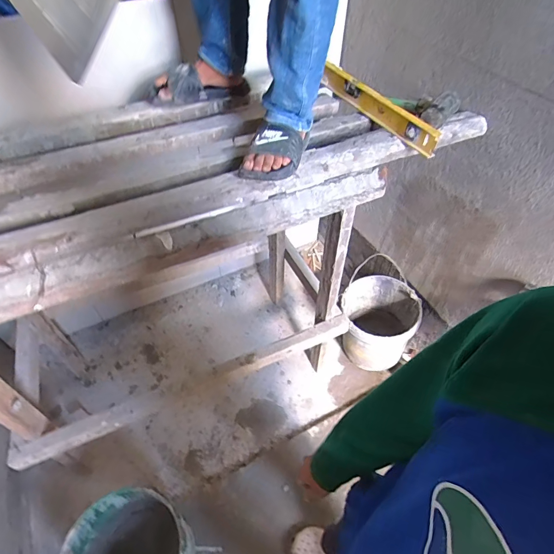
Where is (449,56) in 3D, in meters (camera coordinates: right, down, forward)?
(0.525, -0.670, 1.105)

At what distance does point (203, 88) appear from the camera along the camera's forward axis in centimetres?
92.0

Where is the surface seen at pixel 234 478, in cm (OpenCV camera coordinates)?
(-15.8, 74.4, 134.5)

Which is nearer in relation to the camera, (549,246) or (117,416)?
(549,246)

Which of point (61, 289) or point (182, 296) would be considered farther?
point (182, 296)

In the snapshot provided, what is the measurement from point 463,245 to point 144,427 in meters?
1.38

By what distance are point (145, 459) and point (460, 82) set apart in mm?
1638

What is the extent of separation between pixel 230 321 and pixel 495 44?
143.6 centimetres

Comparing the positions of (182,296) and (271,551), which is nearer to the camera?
(271,551)

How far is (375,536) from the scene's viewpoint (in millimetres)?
371

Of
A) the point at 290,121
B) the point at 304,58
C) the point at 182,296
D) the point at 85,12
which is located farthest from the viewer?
the point at 182,296

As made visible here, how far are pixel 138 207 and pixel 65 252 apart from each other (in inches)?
6.12

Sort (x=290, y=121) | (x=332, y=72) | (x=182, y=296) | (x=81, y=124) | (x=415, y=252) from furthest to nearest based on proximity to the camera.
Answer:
1. (x=182, y=296)
2. (x=415, y=252)
3. (x=332, y=72)
4. (x=81, y=124)
5. (x=290, y=121)

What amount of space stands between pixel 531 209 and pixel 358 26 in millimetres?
783

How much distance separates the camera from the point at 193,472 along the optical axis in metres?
1.36

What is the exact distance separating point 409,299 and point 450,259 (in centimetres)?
33.2

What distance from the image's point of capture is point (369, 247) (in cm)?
169.9

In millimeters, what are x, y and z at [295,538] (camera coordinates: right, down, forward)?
(59, 855, 1188)

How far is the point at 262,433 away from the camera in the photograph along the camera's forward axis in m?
1.46

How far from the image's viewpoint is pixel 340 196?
0.87 m

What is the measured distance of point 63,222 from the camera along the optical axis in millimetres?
676

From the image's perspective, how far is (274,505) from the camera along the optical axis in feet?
4.21

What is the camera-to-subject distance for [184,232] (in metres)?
0.74
